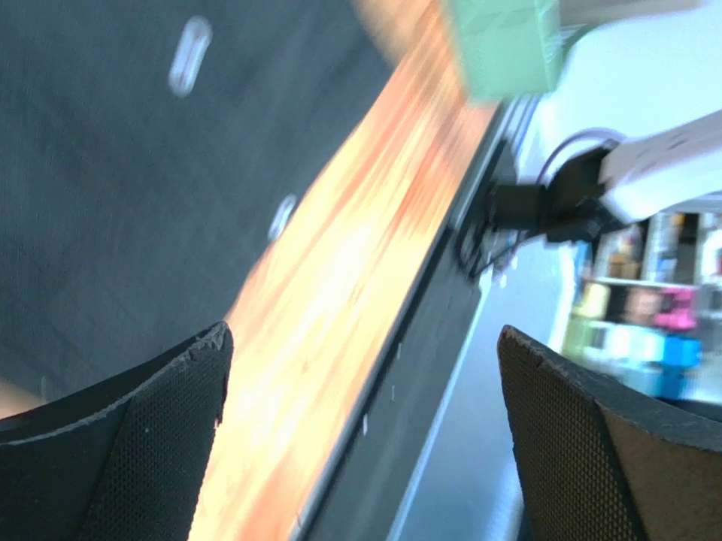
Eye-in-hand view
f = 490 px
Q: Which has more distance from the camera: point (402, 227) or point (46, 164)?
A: Point (402, 227)
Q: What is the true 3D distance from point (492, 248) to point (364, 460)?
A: 306 mm
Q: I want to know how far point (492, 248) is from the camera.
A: 586 mm
